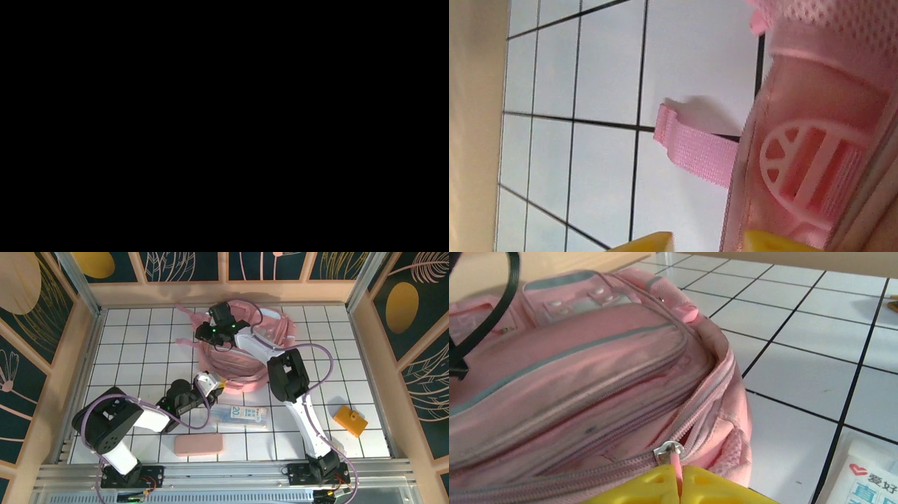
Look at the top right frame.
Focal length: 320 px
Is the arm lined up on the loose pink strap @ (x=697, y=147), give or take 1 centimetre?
No.
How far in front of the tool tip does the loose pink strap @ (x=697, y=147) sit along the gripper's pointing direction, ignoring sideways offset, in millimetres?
101 millimetres.
